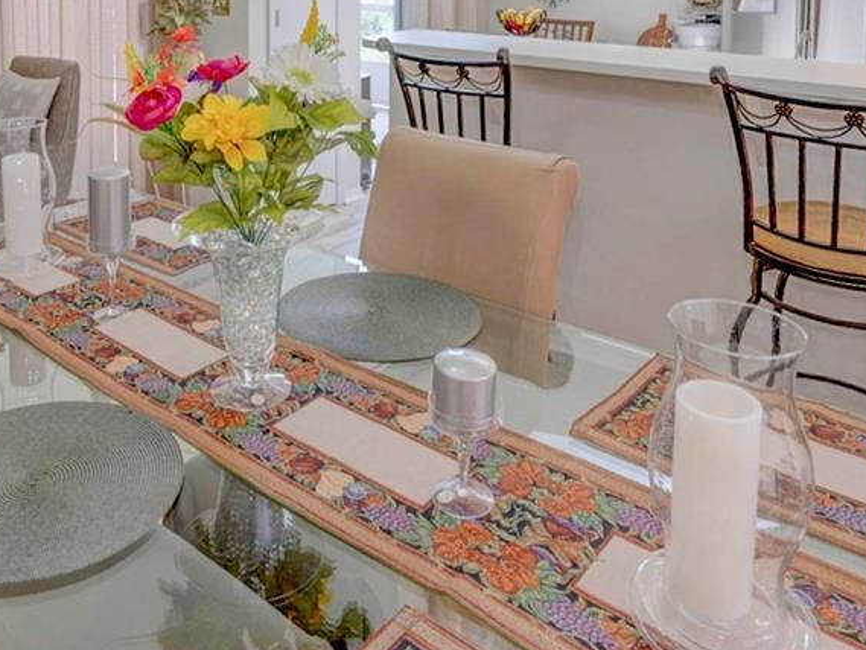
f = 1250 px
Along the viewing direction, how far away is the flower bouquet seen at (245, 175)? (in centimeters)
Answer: The camera is 160.0 cm from the flower bouquet seen at (245, 175).
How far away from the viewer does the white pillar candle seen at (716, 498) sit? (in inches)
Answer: Approximately 47.3 in.
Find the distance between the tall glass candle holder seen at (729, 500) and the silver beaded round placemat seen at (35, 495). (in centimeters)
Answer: It's about 80.4 cm.
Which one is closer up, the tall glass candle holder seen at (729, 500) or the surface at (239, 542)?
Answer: Closer: the tall glass candle holder seen at (729, 500)
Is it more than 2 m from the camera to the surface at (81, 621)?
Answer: No.
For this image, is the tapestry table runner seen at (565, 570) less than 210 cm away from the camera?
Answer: Yes.
